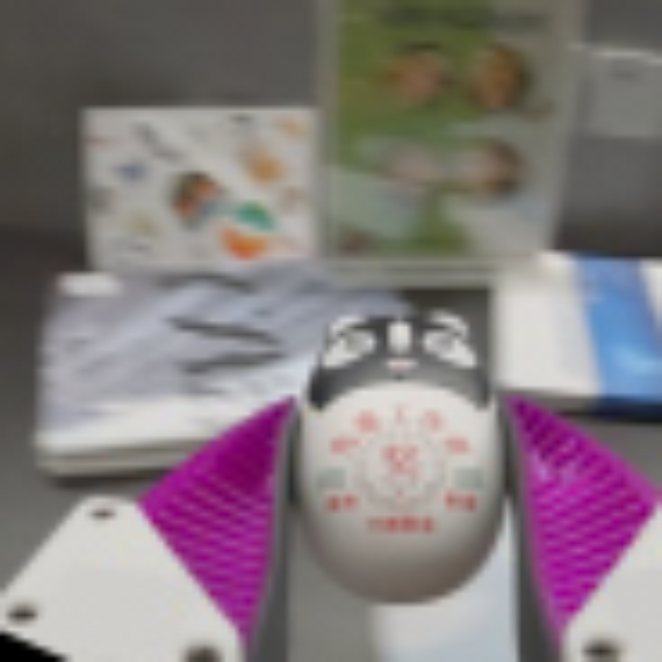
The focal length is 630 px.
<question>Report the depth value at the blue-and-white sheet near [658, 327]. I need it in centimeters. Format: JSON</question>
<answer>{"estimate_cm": 51.0}</answer>
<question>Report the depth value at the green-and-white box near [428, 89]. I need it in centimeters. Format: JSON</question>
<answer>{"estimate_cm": 48.4}</answer>
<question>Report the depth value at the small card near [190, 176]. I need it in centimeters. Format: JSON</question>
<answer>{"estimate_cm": 55.9}</answer>
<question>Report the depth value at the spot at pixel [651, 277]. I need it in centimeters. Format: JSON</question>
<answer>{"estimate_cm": 57.7}</answer>
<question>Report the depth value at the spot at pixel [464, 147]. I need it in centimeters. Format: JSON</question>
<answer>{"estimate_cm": 51.3}</answer>
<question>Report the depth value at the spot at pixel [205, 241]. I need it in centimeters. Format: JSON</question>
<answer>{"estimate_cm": 58.2}</answer>
